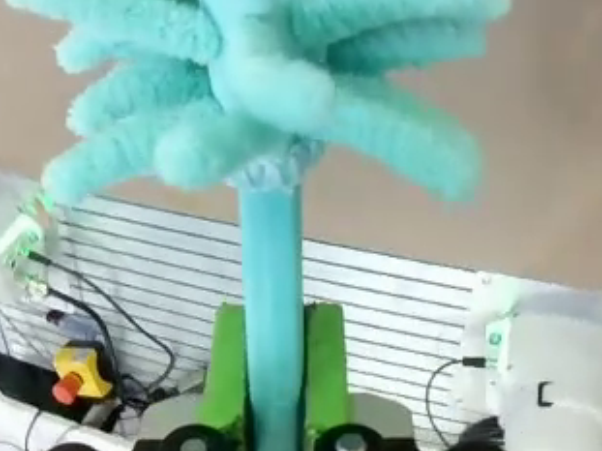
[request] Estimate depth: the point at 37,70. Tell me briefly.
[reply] Its depth is about 0.666 metres.
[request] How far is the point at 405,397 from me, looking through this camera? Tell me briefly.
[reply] 0.973 metres.
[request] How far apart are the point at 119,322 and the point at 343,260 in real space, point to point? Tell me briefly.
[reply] Estimated: 0.399 metres.
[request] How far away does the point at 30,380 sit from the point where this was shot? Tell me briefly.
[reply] It's 1.186 metres away.
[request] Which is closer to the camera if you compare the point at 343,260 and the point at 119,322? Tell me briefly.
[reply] The point at 343,260 is nearer.
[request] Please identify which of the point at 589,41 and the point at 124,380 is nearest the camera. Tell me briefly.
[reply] The point at 589,41 is closer.
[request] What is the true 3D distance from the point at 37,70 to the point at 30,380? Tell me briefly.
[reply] approx 0.717 metres
